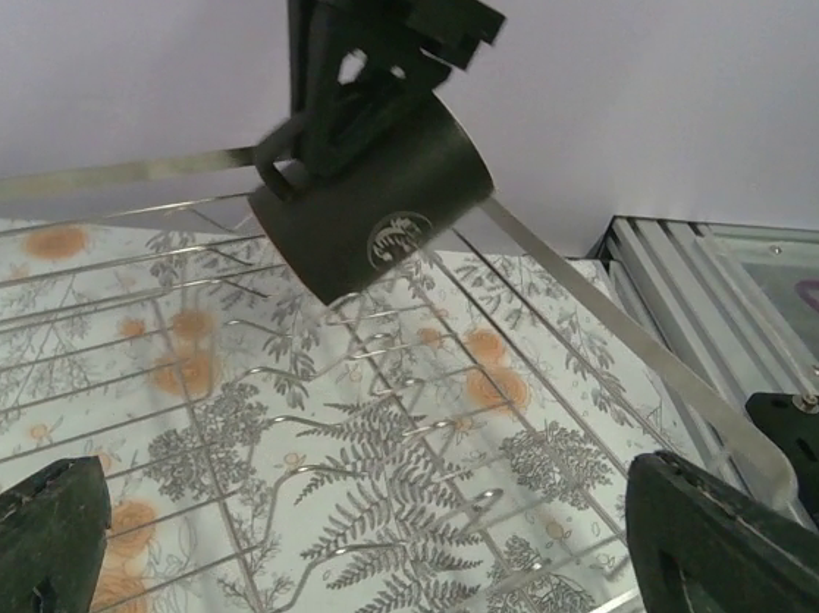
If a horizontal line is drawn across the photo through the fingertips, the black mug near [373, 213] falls above it.
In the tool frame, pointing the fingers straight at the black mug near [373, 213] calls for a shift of 0.6 centimetres right and 4.1 centimetres down.
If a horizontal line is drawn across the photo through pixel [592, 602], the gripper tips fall above it.
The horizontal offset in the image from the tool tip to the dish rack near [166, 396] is 11.6 centimetres left.
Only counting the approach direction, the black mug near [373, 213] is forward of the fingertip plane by 22.8 centimetres.
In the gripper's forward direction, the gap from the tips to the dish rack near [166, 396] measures 23.6 centimetres.
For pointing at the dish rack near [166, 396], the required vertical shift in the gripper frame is down.
